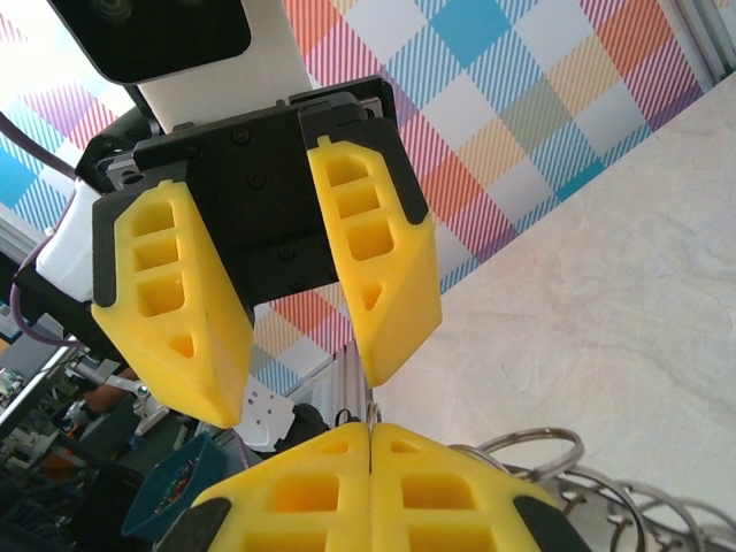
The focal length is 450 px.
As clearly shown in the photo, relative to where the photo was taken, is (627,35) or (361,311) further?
(627,35)

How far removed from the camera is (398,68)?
2.205 ft

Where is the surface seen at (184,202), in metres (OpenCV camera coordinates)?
(-0.046, -0.019, 0.117)

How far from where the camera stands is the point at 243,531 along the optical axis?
57 millimetres

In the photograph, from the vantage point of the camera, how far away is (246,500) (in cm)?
6.3

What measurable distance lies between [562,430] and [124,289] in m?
0.460

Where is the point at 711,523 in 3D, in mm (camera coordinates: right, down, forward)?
(251, 178, 324)

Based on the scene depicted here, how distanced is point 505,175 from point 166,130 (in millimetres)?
689

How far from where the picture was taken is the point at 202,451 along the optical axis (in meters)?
0.858

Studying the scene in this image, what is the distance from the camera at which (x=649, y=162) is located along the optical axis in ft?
2.068

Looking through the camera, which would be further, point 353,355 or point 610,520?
point 353,355

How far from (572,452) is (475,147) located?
1.591 feet

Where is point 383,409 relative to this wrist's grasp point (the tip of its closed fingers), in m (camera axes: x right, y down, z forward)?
(0.030, 0.166, 0.593)

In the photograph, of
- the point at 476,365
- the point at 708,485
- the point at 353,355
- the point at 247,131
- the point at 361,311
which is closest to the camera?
the point at 361,311

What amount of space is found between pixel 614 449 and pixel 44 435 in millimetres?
3456

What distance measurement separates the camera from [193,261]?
0.350 feet

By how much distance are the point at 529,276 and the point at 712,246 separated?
22.2cm

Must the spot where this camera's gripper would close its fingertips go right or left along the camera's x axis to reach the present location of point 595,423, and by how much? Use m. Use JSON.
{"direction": "right", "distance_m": 0.223}

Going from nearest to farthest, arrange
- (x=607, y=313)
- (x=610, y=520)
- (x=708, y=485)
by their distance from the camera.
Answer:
1. (x=708, y=485)
2. (x=610, y=520)
3. (x=607, y=313)

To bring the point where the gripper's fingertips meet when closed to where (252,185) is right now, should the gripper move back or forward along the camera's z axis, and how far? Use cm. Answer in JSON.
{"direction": "forward", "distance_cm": 5.6}

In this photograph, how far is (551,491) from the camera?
0.420 metres

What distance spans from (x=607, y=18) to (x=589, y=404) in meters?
0.558

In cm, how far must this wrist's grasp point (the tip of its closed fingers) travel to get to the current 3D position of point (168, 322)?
5.1

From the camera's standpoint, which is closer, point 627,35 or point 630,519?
point 630,519

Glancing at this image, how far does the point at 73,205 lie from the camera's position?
0.303 m

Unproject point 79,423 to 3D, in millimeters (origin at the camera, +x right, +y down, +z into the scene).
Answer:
(-2153, 1115, 3410)

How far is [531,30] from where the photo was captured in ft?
2.150
